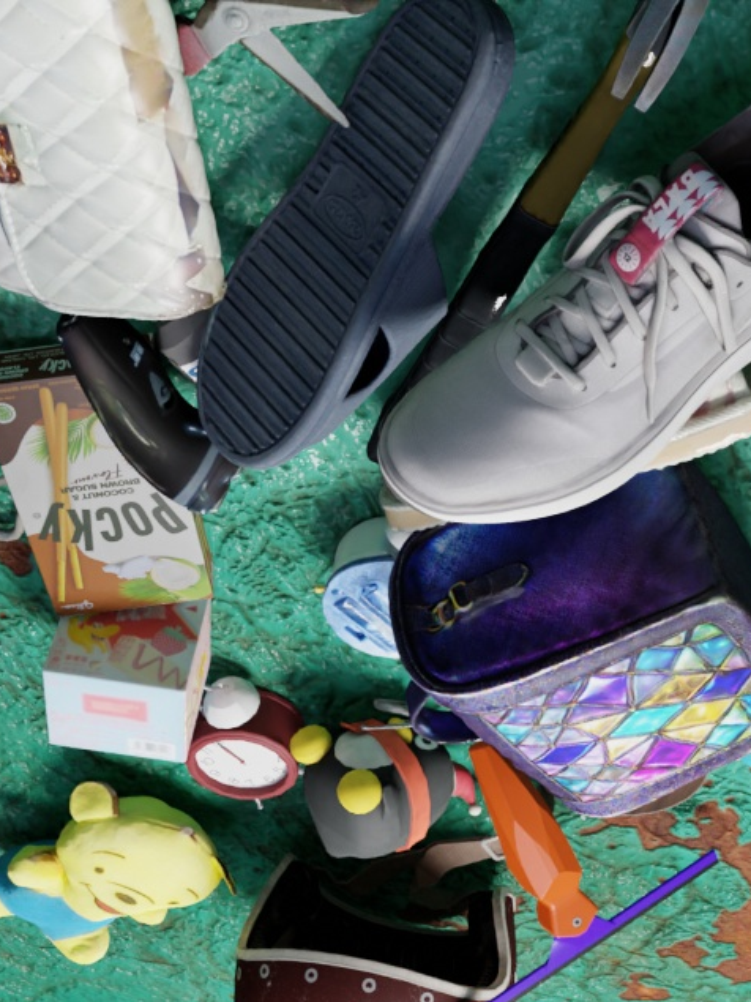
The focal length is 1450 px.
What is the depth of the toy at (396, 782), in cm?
102.9
